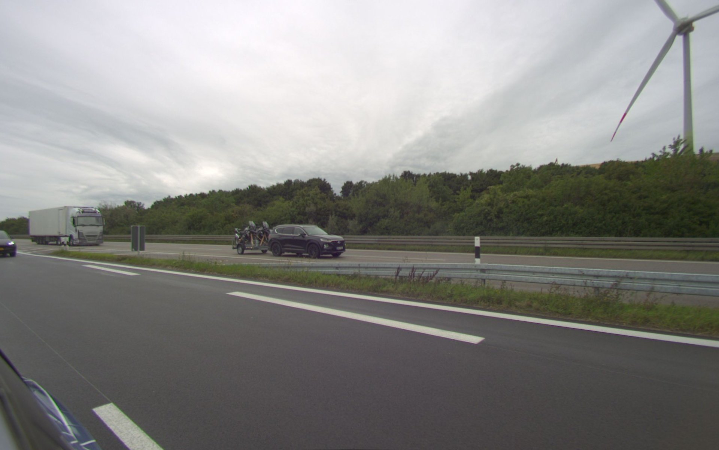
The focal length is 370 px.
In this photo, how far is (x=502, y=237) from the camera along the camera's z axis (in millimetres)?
20681

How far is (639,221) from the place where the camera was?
19.0m

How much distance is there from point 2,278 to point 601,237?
79.2 feet

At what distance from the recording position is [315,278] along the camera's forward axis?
980 cm

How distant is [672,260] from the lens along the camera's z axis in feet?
49.6

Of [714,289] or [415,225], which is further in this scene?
[415,225]

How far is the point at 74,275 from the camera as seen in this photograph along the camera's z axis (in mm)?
12870

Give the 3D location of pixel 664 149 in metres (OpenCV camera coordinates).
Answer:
(18.57, -4.30, 22.35)

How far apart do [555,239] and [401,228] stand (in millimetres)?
10713

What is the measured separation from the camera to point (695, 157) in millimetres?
20968

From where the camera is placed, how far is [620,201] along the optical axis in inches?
798

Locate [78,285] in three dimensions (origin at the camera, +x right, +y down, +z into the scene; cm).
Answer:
(-766, 167, 1041)

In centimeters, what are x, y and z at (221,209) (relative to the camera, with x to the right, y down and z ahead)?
(-1866, -191, 5285)

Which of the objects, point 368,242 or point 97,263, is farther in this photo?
point 368,242

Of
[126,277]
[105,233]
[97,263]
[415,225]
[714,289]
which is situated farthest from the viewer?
[105,233]

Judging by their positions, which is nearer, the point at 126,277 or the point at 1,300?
the point at 1,300

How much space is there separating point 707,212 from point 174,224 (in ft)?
172

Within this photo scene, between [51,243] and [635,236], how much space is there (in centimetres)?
5358

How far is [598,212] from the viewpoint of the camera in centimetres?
2036

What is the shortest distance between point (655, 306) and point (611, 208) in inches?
674

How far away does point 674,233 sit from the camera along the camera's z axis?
18111 millimetres

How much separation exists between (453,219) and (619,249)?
13132 mm

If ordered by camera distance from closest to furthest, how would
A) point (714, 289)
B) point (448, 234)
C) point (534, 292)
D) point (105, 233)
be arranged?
1. point (714, 289)
2. point (534, 292)
3. point (448, 234)
4. point (105, 233)
